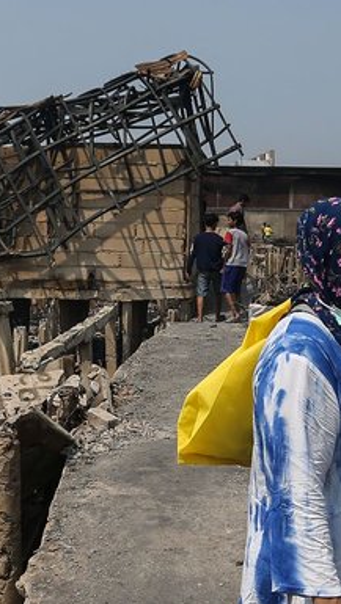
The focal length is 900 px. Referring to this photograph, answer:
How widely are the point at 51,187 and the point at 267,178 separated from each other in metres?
18.3

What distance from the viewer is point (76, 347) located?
969 cm

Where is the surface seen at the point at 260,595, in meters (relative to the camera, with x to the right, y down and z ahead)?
(0.23, 0.76, 2.25)

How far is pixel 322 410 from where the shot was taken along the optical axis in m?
2.07

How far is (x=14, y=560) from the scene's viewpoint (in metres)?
5.84

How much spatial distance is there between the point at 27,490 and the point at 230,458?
4.98 m

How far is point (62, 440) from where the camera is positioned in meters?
6.72

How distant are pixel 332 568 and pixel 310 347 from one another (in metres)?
0.53

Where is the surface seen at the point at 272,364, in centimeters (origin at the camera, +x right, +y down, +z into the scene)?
(24, 15, 215)

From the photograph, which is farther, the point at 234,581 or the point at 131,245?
the point at 131,245

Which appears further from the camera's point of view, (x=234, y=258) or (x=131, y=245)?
(x=131, y=245)

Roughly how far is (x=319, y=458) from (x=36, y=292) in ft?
47.2

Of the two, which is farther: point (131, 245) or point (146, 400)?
point (131, 245)

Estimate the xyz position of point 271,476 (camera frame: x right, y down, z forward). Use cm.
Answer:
(24, 42, 212)

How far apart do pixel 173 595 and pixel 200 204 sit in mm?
12602

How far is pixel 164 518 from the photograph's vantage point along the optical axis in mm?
5302

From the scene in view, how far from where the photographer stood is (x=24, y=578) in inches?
176

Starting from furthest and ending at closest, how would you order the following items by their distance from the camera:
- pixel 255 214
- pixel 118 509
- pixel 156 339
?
pixel 255 214 > pixel 156 339 > pixel 118 509

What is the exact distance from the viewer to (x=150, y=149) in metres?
15.7

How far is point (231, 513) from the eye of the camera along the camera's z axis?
17.8 feet

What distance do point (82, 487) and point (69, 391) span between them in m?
1.72

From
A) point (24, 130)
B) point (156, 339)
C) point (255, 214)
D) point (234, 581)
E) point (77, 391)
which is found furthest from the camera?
point (255, 214)

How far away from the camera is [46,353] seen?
340 inches
